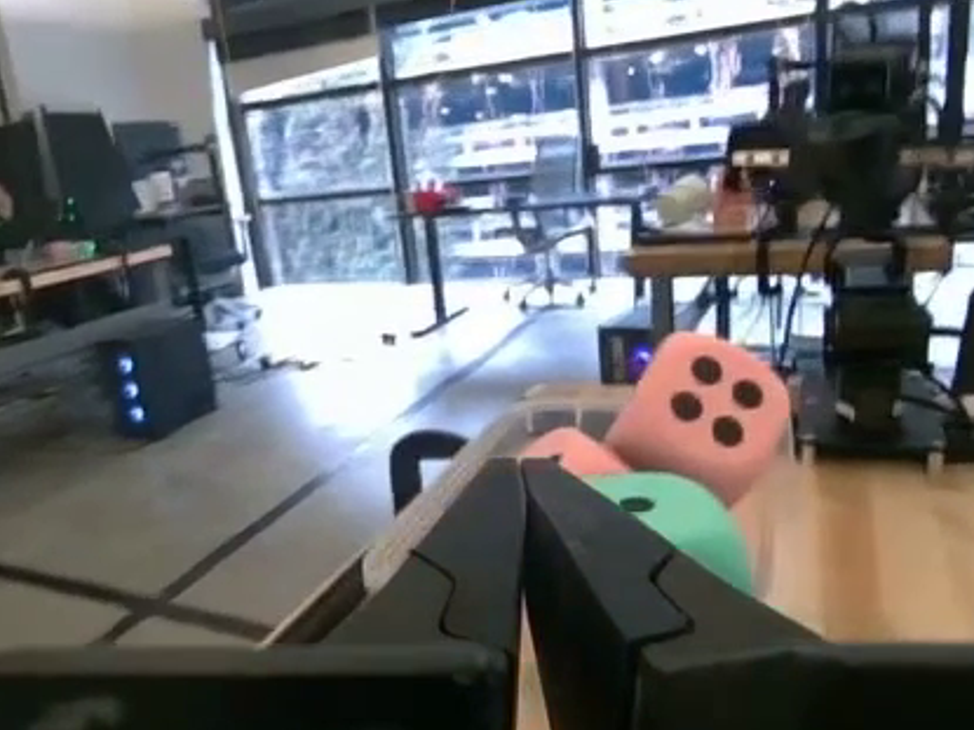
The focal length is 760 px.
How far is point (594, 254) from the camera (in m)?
5.079
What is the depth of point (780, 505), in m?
0.661
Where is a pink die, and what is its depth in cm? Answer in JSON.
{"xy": [702, 421], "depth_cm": 40.6}
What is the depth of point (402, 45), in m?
5.375
